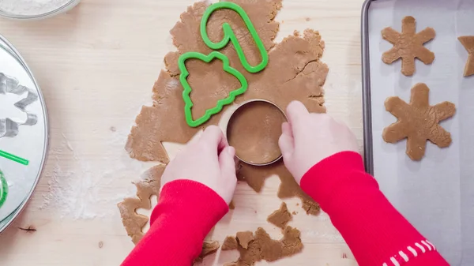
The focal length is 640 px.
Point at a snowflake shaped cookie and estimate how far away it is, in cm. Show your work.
Pixel: (418, 121)
Edges: (383, 130), (455, 112)
Size in the image = √((455 - 383)² + (130 - 112)²) = 74 px
True size ≈ 7.9 cm
Distance = focal length × true size / size in the image = 640 × 7.9 / 74 = 68.3 cm
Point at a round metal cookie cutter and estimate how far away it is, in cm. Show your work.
Pixel: (239, 108)
Edges: (251, 99), (259, 166)
Size in the image = √((259 - 251)² + (166 - 99)²) = 67 px
True size ≈ 7.2 cm
Distance = focal length × true size / size in the image = 640 × 7.2 / 67 = 68.8 cm
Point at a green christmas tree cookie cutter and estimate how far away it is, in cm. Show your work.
Pixel: (189, 89)
Edges: (193, 126), (219, 52)
Size in the image = √((219 - 193)² + (126 - 52)²) = 78 px
True size ≈ 8.4 cm
Distance = focal length × true size / size in the image = 640 × 8.4 / 78 = 68.9 cm
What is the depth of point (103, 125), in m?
0.70
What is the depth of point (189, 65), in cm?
69.7
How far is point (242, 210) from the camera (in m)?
0.69
